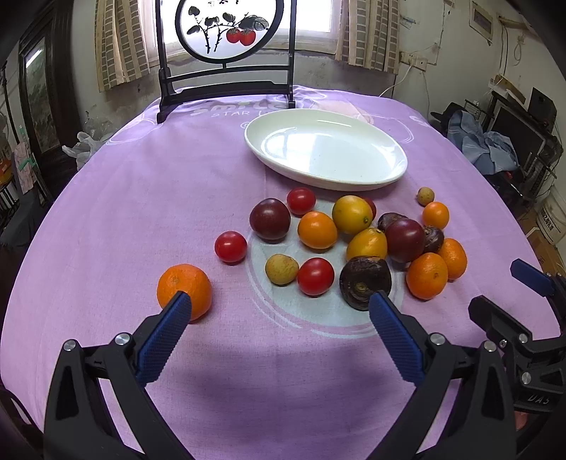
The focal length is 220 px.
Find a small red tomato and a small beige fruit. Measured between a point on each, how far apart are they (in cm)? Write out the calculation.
Small red tomato: at (315, 277), depth ≈ 16.5 cm
Small beige fruit: at (282, 269), depth ≈ 17.1 cm
Difference in the image plane ≈ 2.6 cm
Depth difference = 17.1 - 16.5 = 0.6 cm
Total distance = √(difference in the image plane² + depth difference²) = √(2.6² + 0.6²) = 2.7 cm
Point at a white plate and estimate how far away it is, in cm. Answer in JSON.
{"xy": [331, 150], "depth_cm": 32.6}
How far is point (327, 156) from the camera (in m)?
0.312
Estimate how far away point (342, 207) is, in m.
0.192
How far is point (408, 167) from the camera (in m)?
0.319
